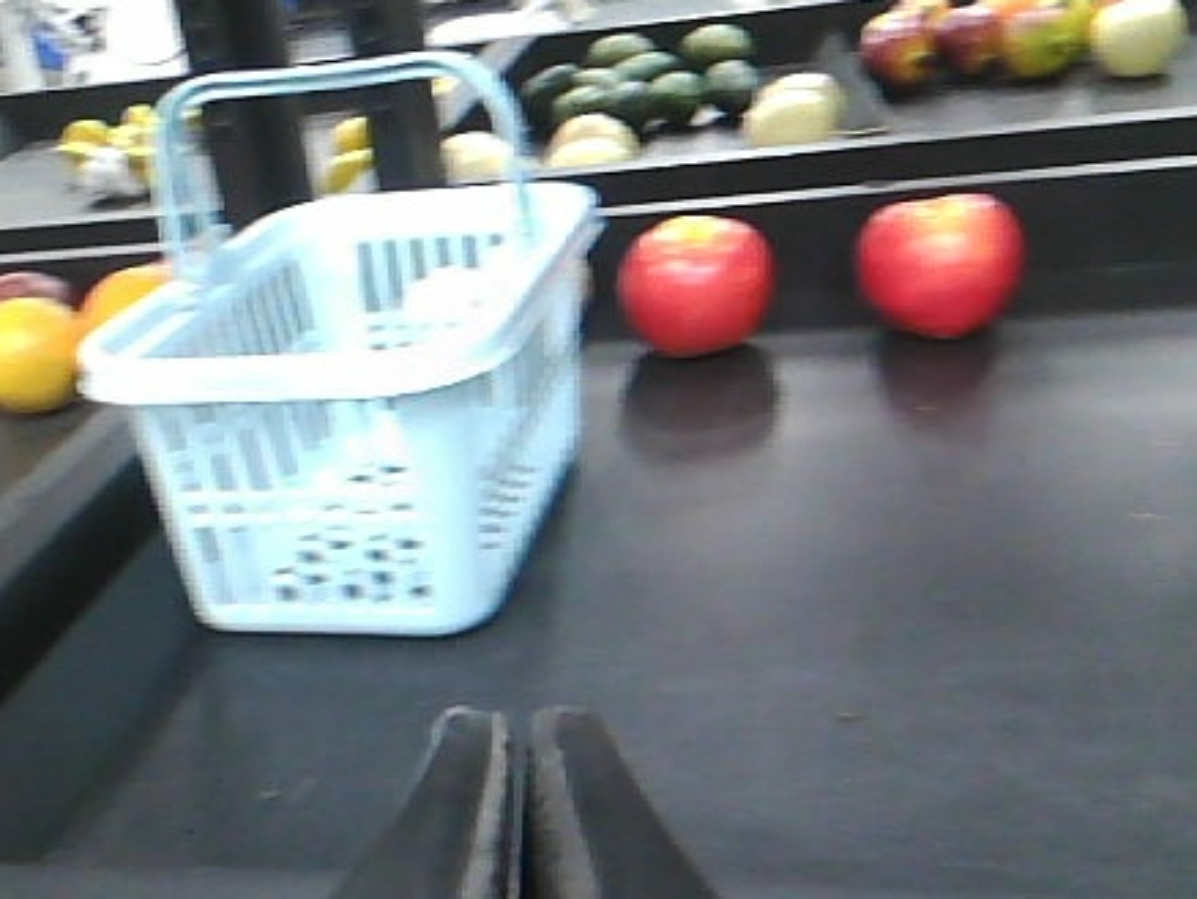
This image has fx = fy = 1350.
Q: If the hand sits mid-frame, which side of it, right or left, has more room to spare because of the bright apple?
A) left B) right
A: A)
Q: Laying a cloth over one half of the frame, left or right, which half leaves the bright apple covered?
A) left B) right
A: B)
